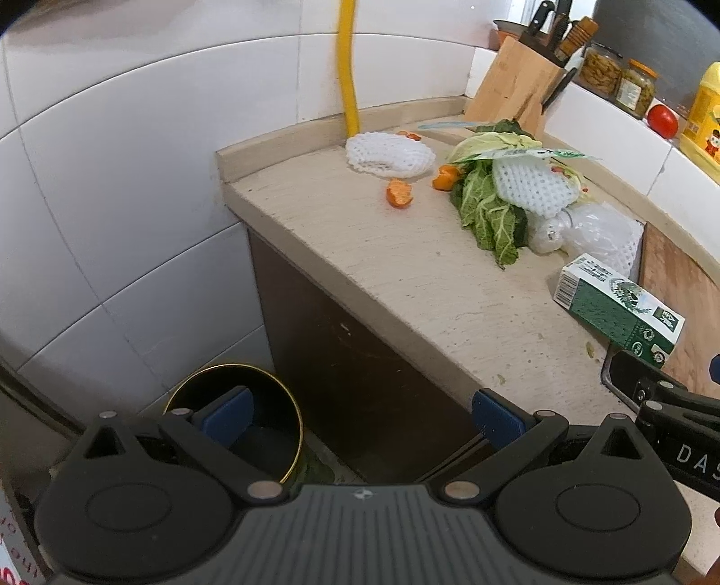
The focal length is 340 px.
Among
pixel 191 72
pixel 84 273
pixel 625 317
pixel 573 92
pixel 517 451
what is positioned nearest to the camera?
pixel 517 451

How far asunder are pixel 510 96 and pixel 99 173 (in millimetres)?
614

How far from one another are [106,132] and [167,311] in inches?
10.40

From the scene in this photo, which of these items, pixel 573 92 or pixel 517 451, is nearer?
pixel 517 451

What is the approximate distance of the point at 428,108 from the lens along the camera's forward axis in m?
0.534

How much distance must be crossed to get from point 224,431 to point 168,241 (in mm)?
333

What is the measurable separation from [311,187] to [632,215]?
57.1 centimetres

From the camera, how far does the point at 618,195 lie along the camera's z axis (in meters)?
0.466

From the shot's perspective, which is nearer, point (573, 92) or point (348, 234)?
point (348, 234)

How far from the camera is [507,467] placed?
64mm

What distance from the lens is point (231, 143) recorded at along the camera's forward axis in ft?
1.102

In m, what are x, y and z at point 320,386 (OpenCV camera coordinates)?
(-0.063, 0.136, 0.574)

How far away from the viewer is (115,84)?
0.621 feet

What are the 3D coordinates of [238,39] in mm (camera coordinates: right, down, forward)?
(-124, -282, 247)

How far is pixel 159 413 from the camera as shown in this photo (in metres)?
0.521

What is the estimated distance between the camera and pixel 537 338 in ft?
0.837

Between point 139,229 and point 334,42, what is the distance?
335mm

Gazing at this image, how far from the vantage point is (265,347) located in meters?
0.660

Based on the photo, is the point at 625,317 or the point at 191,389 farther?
the point at 191,389

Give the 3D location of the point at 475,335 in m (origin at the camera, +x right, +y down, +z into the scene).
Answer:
(0.095, 0.020, 0.253)

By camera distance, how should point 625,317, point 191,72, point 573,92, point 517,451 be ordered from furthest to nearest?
point 573,92 → point 191,72 → point 625,317 → point 517,451

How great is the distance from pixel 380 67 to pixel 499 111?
233 mm

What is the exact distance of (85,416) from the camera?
0.375 metres
